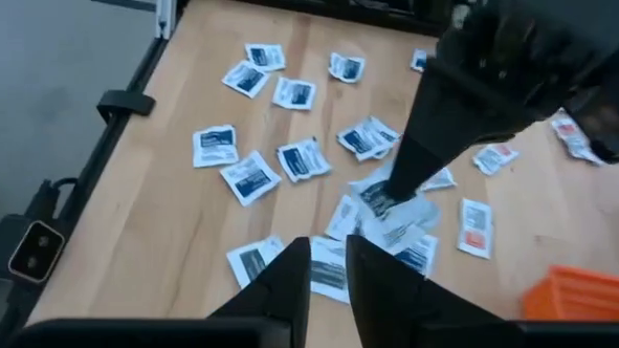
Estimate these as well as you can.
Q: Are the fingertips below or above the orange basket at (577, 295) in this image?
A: In the image, the fingertips are above the orange basket at (577, 295).
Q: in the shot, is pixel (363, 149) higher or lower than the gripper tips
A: In the shot, pixel (363, 149) appears higher than the gripper tips.
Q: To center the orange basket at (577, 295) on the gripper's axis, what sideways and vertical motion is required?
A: You'd move 254 millimeters to the right and 144 millimeters down.
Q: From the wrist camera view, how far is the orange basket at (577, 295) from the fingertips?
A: 333 millimeters away.
